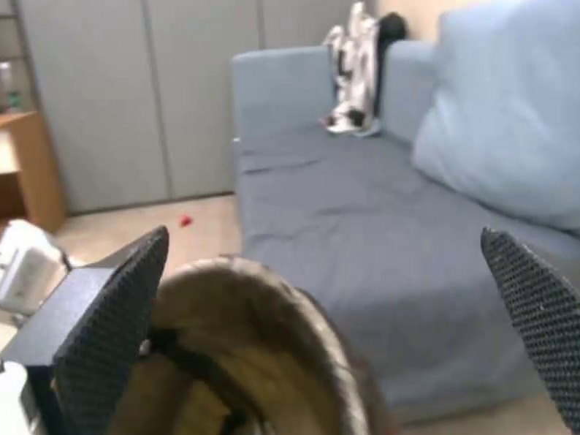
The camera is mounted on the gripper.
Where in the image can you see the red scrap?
(185,221)
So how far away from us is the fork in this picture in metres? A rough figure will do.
Fork not visible.
